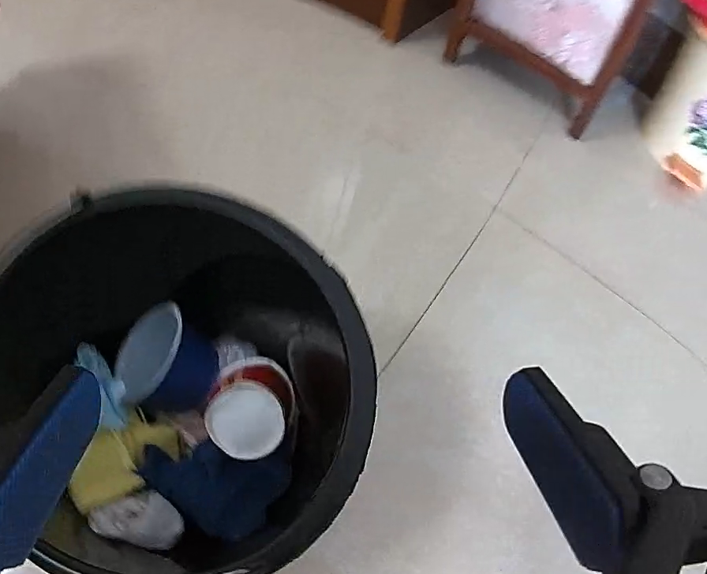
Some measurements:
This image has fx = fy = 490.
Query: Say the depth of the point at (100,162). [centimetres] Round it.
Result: 58
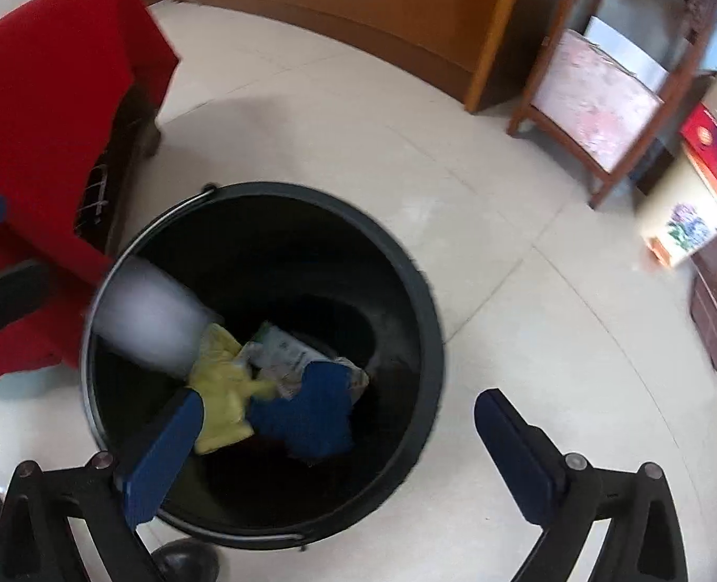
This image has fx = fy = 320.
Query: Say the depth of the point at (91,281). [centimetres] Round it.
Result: 22
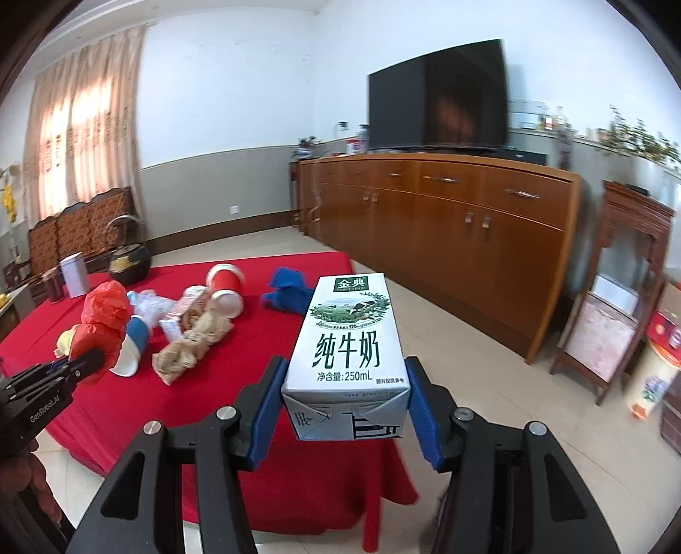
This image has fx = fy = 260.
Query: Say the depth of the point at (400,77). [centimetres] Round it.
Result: 140
